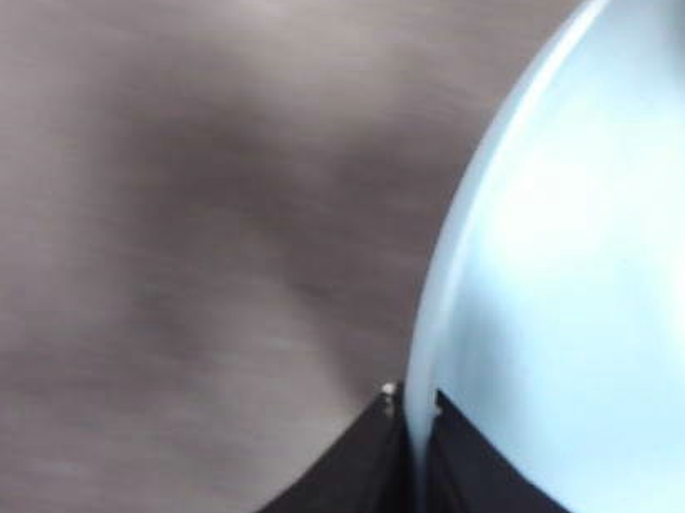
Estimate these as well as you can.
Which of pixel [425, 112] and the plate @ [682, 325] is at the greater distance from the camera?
Pixel [425, 112].
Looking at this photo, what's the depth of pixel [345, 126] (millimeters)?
274 mm.
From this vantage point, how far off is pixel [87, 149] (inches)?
10.8 in.
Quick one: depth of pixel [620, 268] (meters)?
0.157 m.
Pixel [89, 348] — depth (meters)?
0.255 m.
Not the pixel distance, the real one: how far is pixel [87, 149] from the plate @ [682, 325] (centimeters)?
20.4 cm.
